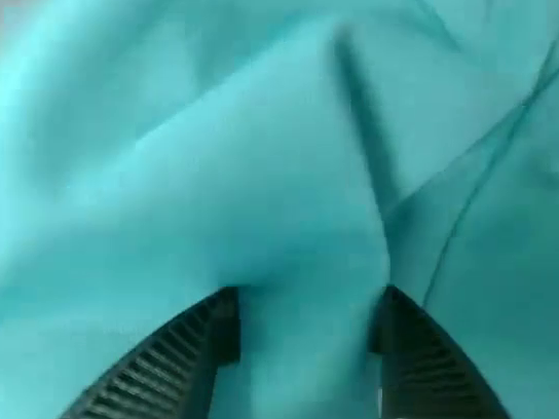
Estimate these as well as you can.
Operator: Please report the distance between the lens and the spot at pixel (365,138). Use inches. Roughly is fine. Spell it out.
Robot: Five inches.
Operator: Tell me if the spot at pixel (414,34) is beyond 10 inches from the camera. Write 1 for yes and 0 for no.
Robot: 0
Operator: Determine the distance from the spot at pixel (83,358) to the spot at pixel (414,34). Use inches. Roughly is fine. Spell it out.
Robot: Five inches.
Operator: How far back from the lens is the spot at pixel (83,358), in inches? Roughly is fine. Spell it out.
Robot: Five inches.
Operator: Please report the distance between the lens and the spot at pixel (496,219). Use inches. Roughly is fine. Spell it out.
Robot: Six inches.
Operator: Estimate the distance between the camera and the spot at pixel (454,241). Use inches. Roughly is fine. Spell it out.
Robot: Six inches.
